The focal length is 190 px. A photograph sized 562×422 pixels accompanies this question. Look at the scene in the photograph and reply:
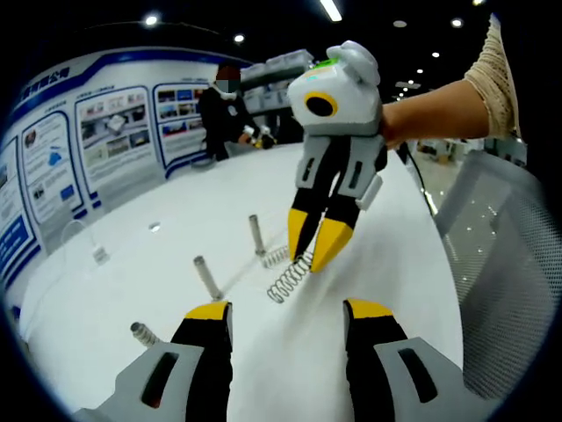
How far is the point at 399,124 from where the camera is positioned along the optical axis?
159 mm

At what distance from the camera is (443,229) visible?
9.65 inches

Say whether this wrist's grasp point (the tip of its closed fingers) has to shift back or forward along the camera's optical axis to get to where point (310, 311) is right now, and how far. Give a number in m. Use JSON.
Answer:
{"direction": "forward", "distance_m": 0.050}

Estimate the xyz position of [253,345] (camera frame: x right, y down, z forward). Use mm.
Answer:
(-27, 116, 137)

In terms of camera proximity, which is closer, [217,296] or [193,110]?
[217,296]

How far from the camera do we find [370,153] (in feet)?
0.457

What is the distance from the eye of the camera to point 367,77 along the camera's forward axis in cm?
10.6

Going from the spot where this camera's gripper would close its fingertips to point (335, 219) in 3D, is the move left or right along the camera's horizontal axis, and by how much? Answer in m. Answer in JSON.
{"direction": "right", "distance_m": 0.037}

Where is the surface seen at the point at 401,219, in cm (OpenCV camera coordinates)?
(21.2, 0.7, 28.7)

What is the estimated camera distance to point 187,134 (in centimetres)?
204.7

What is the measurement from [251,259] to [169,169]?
2.247m

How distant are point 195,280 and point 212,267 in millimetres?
33

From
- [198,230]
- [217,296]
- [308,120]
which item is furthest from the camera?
[198,230]

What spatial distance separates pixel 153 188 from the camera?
0.892 meters

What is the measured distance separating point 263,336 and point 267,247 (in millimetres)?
142

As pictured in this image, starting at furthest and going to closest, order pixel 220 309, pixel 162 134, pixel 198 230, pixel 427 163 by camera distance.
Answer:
1. pixel 427 163
2. pixel 162 134
3. pixel 198 230
4. pixel 220 309

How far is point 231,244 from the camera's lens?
0.288m

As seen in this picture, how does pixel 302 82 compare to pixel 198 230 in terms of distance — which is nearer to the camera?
pixel 302 82

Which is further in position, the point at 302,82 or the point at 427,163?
the point at 427,163

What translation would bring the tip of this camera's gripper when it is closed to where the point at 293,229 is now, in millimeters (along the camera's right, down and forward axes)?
(5, -46, 50)

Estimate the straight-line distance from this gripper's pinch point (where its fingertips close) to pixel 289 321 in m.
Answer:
0.061

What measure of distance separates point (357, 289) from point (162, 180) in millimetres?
1174

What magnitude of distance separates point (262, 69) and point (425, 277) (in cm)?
295.6

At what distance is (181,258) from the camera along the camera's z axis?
0.866 ft

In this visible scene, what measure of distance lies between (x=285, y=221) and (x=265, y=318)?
19.6cm

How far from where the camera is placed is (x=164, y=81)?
1493mm

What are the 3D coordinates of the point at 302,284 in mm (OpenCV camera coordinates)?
(21, 77, 200)
